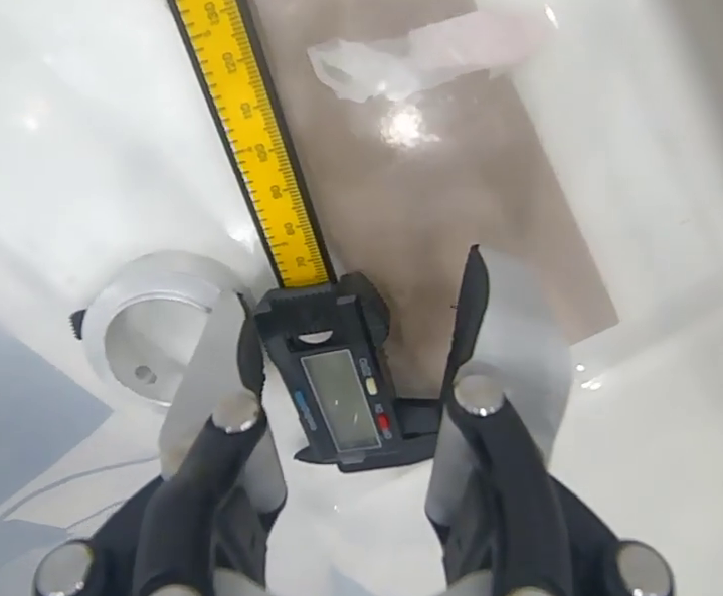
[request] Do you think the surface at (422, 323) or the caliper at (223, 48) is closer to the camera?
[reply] The caliper at (223, 48)
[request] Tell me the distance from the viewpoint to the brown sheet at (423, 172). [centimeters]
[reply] 12.1 cm
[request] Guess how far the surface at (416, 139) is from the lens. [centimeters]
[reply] 11.6 cm
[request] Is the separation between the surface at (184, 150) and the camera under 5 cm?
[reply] No
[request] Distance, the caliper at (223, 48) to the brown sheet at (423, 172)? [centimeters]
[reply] 5.4 cm
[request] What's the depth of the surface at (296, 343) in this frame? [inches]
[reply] 5.1 in
